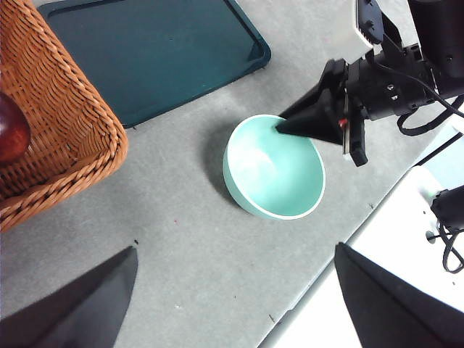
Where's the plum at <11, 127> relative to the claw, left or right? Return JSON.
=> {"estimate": "left"}
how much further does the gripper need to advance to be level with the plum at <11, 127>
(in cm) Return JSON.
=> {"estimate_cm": 13.9}
